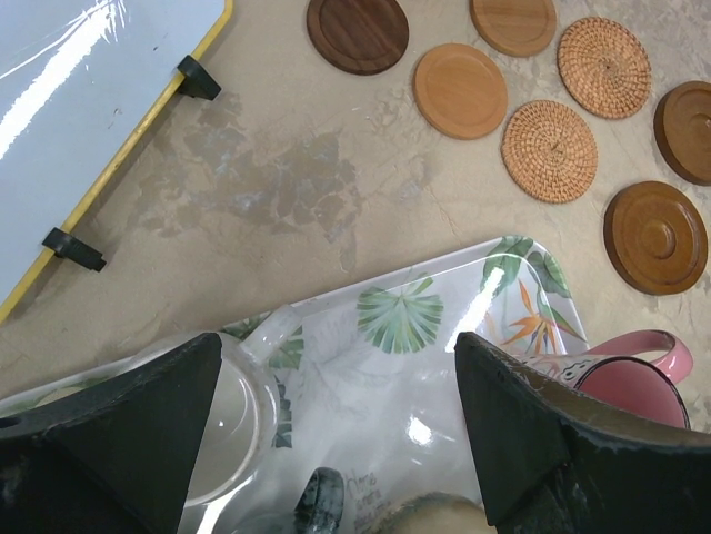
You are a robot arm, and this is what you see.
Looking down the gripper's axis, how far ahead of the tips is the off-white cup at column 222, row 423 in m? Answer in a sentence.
That'd be 0.009 m.

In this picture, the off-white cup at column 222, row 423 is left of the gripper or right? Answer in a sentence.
That's left.

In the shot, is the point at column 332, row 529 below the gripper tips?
Yes.

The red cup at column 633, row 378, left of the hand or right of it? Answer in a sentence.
That's right.

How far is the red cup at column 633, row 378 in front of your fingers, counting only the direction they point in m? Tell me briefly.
Roughly 0.041 m ahead of the tips.

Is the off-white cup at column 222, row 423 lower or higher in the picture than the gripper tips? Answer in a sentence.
In the picture, the off-white cup at column 222, row 423 appears lower than the gripper tips.

